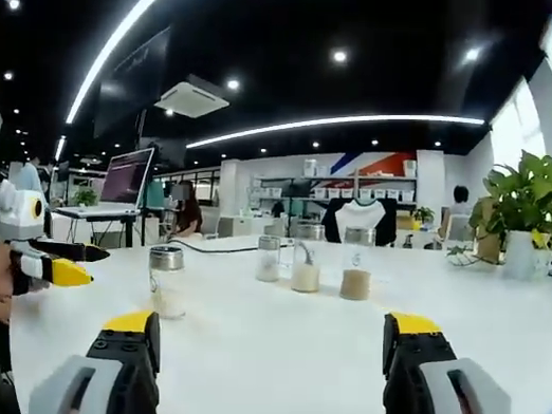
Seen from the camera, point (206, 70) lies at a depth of 2695 mm.
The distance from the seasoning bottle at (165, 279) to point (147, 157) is 670 mm.
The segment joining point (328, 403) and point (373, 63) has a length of 3362 mm.
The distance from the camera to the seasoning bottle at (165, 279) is 231 mm.
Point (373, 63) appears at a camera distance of 2380 mm.
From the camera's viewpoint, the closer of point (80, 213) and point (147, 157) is point (80, 213).
